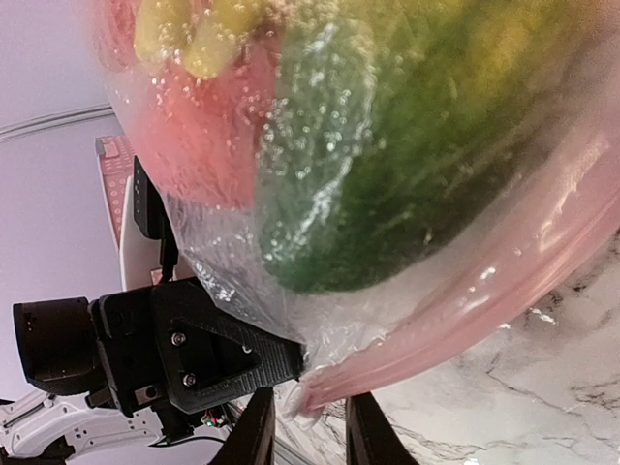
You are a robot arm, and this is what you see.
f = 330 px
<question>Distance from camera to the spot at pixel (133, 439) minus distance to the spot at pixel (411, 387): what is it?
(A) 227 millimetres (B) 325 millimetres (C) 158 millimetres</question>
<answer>B</answer>
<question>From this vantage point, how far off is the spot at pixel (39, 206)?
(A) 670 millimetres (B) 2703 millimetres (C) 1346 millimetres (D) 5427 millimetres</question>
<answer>A</answer>
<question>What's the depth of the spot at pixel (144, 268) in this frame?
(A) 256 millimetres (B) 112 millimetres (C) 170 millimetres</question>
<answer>C</answer>
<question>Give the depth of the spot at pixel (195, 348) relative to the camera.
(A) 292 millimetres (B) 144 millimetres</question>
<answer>B</answer>
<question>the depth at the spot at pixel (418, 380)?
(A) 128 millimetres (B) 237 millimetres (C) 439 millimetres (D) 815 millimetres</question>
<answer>A</answer>
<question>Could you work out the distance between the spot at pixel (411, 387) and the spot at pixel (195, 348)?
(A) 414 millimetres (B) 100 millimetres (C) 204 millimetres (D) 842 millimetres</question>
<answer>B</answer>
